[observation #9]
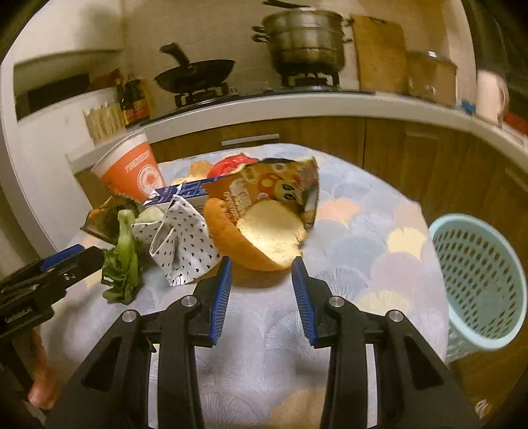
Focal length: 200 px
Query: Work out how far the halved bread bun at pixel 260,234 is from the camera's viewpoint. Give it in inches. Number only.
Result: 7.7
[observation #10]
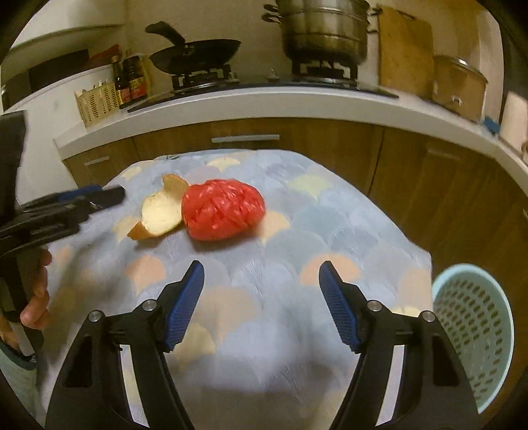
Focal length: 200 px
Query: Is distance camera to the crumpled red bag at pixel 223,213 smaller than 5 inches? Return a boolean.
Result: False
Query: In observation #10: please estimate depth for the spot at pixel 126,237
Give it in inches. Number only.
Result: 9.0
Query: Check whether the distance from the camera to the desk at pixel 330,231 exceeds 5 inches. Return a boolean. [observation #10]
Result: True
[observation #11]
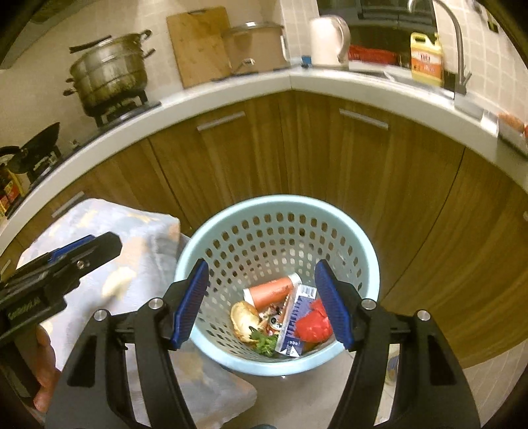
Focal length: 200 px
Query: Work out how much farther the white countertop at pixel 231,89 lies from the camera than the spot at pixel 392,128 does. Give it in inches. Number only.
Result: 4.6
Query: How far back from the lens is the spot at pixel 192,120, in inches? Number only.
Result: 18.3
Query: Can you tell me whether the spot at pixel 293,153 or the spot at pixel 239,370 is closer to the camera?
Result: spot at pixel 239,370
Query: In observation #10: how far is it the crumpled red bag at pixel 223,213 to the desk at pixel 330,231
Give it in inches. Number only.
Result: 4.5
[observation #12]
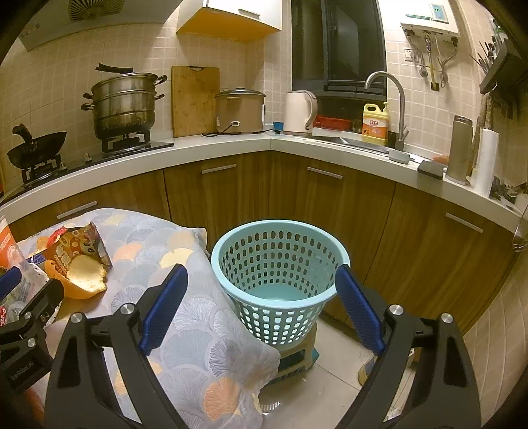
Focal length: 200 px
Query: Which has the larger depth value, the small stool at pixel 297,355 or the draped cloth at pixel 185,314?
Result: small stool
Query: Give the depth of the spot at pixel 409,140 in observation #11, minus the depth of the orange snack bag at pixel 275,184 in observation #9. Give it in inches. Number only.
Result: 5.3
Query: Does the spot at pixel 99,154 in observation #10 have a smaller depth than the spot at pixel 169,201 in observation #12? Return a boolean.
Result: True
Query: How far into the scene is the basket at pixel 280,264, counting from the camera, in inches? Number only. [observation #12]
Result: 21.2
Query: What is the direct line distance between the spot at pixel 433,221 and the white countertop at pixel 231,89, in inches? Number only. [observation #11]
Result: 23.5
